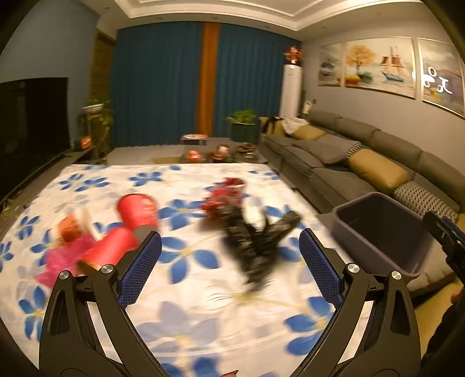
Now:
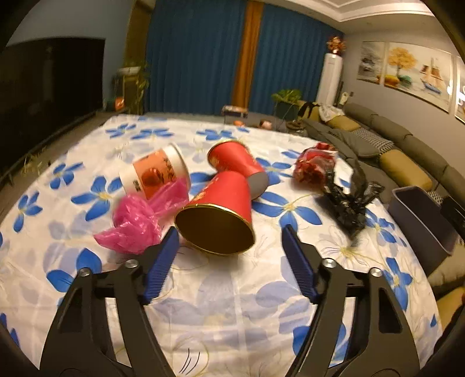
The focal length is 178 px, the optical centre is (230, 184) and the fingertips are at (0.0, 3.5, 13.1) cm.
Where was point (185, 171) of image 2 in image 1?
[89, 229]
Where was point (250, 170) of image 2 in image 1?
[138, 223]
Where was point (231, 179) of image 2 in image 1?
[117, 234]
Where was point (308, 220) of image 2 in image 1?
[204, 264]
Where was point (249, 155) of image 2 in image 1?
[146, 205]
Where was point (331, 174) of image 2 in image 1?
[230, 214]
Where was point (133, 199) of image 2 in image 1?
[53, 254]
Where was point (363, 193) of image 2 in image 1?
[269, 231]
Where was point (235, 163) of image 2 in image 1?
[127, 217]
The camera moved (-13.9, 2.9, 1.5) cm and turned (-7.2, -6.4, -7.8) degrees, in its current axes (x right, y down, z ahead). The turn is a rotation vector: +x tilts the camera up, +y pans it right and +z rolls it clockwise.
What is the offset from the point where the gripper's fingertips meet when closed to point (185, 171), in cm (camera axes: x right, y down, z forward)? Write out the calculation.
Match in image 1: (89, 229)
Lens distortion: too large to triangulate
Depth by eye ~ 20.7 cm
Right of the camera ~ -5.4 cm
Down from the camera ~ -1.6 cm
From the fingertips = (right, down, depth) - fingertips = (-5.4, -1.6, 20.7) - (0.0, 3.5, 13.1) = (-5.4, -5.1, 7.6) cm
Between the fingers? no
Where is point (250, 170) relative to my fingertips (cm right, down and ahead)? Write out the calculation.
Match in image 1: (138, 223)
Lens distortion: too large to triangulate
Depth by eye ~ 23.0 cm
Right of the camera = (x - centre x) * depth / focal length = (250 - 230) * 23.0 / 178 = 2.6 cm
Down from the camera = (y - centre y) * depth / focal length = (170 - 184) * 23.0 / 178 = -1.8 cm
From the fingertips = (right, down, depth) - fingertips = (2.6, -1.8, 23.0) - (0.0, 3.5, 13.1) = (2.6, -5.3, 9.9) cm
Between the fingers? no
